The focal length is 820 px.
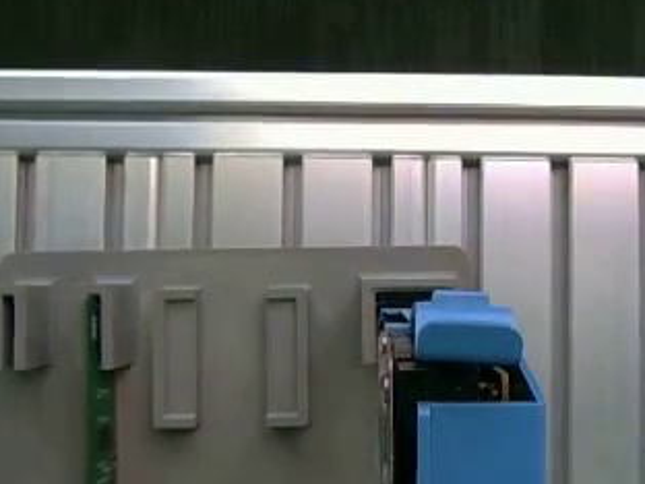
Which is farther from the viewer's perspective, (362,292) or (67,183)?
(67,183)

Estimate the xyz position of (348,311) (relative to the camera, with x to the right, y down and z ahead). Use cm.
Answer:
(1.2, 3.0, 35.3)

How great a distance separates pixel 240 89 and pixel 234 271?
0.082 metres

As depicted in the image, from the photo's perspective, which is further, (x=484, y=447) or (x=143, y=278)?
(x=143, y=278)

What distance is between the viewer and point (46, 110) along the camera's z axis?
0.381 meters

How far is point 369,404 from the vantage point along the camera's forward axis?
350mm

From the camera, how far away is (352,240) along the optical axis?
1.190ft

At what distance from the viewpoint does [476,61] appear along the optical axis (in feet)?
3.874

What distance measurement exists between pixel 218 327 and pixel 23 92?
13.8 cm

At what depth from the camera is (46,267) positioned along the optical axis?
365mm

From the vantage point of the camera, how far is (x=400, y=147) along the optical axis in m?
0.365

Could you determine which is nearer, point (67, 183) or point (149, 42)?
point (67, 183)

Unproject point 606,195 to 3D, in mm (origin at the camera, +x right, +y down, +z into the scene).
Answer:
(127, -21, 357)

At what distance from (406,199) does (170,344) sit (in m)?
0.119

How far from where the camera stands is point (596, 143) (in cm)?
35.8

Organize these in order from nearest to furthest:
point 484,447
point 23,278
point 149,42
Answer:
1. point 484,447
2. point 23,278
3. point 149,42

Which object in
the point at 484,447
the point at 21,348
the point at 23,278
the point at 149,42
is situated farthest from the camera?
the point at 149,42

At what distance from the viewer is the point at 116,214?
0.375 m

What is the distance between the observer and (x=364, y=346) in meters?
0.343

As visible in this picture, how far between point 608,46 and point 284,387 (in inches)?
39.23

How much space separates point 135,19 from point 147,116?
35.37 inches

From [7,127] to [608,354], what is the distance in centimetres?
28.7

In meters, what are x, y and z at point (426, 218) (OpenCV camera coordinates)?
(0.047, -0.011, 0.362)
